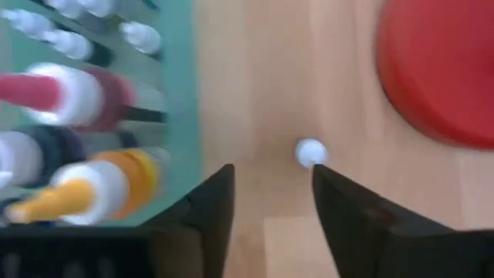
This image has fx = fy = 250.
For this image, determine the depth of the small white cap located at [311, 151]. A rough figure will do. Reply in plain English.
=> Roughly 15 centimetres.
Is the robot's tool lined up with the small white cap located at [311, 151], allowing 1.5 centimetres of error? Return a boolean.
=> false
